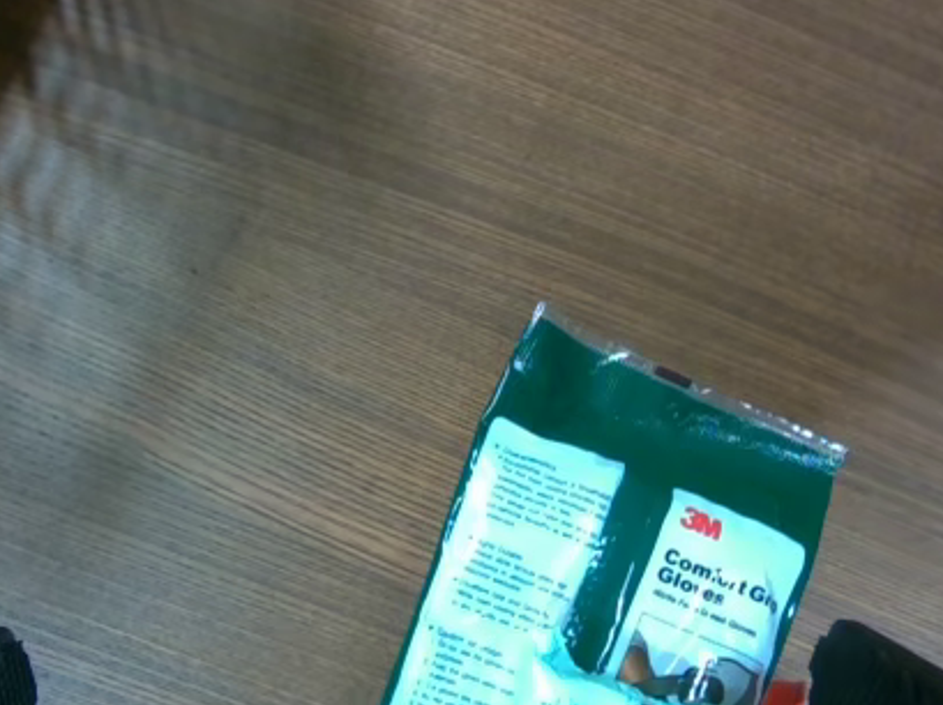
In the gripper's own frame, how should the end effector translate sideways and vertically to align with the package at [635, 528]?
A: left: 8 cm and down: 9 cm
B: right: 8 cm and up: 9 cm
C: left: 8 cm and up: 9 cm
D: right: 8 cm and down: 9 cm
D
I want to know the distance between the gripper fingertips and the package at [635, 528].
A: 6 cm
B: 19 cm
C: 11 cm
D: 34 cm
B
